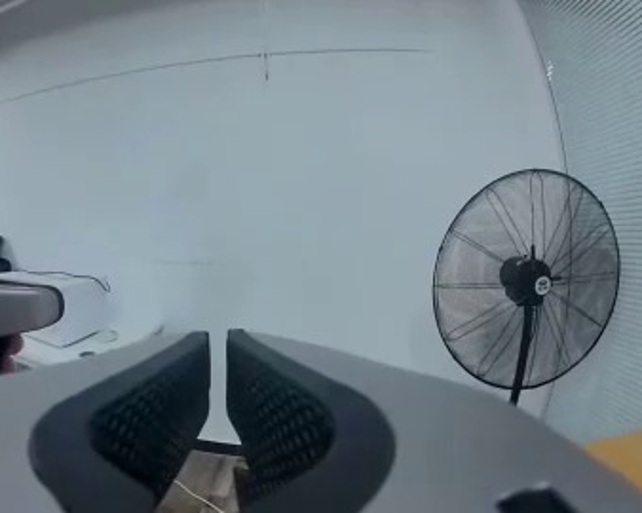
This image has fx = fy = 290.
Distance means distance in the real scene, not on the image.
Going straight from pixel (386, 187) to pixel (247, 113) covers 2.6 feet.
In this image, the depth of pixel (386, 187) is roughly 4.8 feet.
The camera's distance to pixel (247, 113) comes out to 4.4 feet.
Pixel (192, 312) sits 4.6 feet from the camera.
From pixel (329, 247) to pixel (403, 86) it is 3.1 feet.
